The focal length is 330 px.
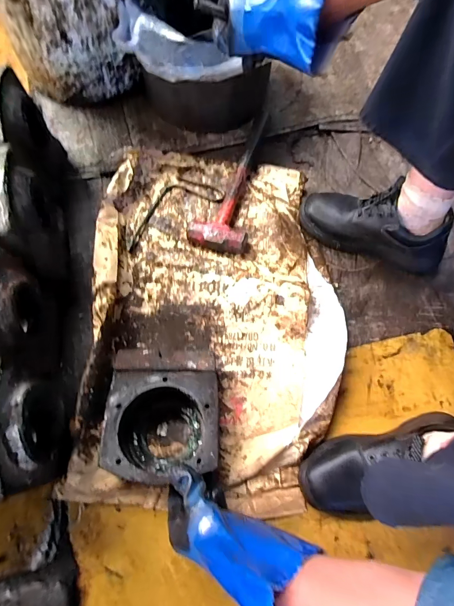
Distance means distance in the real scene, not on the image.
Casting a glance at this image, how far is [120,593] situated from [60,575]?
0.287ft

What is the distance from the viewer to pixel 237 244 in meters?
0.62

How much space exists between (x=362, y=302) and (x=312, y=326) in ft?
0.36

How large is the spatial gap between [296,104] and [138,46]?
349mm

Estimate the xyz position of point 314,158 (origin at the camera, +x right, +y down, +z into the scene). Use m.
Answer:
(0.185, -0.299, 0.732)

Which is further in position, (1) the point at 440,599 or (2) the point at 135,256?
(2) the point at 135,256

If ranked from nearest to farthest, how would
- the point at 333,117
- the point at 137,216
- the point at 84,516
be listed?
the point at 84,516
the point at 137,216
the point at 333,117

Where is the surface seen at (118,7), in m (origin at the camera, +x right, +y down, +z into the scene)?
(-0.189, -0.509, 0.627)

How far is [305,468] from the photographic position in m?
0.49

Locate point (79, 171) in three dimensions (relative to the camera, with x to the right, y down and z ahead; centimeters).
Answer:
(-30.4, -26.5, 71.1)

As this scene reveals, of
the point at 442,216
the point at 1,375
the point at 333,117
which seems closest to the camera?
the point at 1,375

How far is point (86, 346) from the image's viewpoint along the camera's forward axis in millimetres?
585

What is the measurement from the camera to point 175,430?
20.87 inches

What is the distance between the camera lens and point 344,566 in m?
0.29

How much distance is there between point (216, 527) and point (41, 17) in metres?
0.82

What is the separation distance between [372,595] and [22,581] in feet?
1.46

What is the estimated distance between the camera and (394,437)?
45.9 centimetres

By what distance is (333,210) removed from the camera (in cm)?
63.3

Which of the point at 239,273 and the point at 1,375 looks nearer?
the point at 1,375

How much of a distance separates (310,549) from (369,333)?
0.38m

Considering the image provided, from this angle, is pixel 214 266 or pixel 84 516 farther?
pixel 214 266

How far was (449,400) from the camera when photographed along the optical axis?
0.56m

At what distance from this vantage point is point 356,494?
1.518 ft
